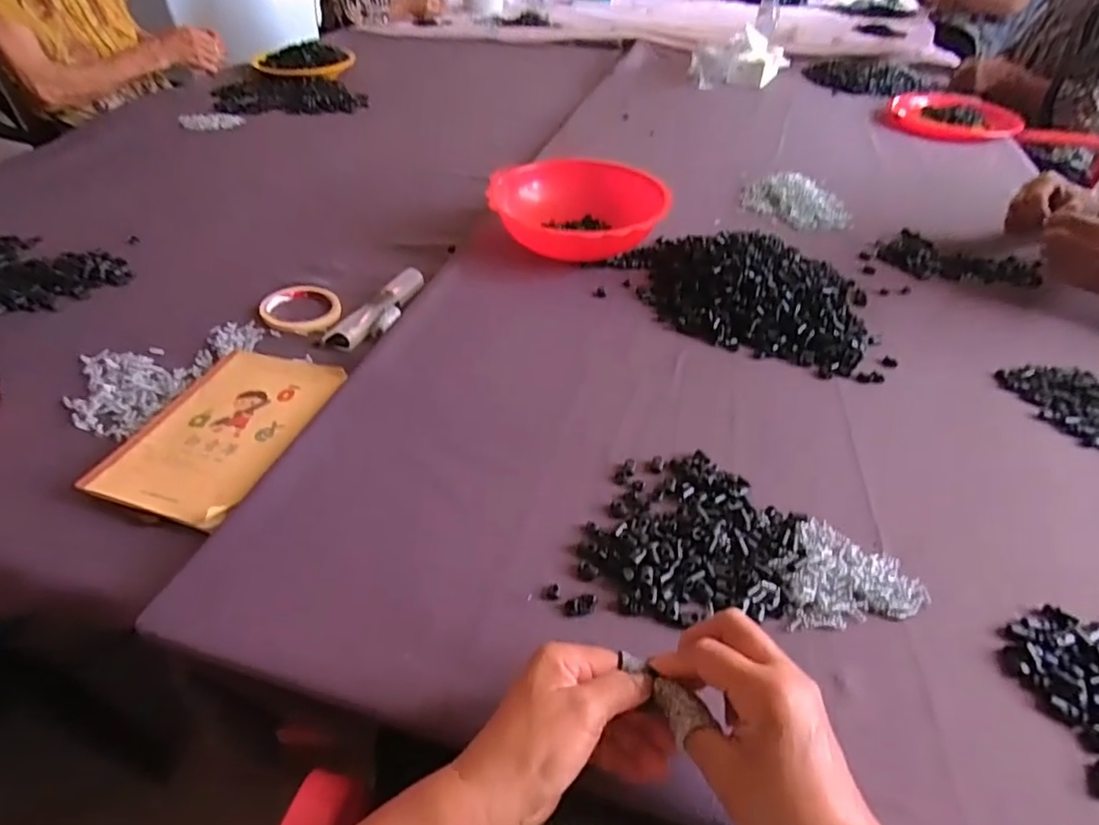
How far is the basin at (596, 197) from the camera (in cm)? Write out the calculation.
Edges: (486, 203), (672, 203)
Physical size ≈ 26.7 cm
Size in the image = 672 − 486 = 186 px
Focal length ≈ 590 px
Distance from the camera = focal length × physical size / size in the image = 590 × 26.7 / 186 = 84.7 cm
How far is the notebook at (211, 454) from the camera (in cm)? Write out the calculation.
Edges: (75, 485), (346, 374)
Physical size ≈ 28.3 cm
Size in the image = √((346 − 75)² + (485 − 374)²) = 293 px
Distance from the camera = focal length × physical size / size in the image = 590 × 28.3 / 293 = 57.0 cm
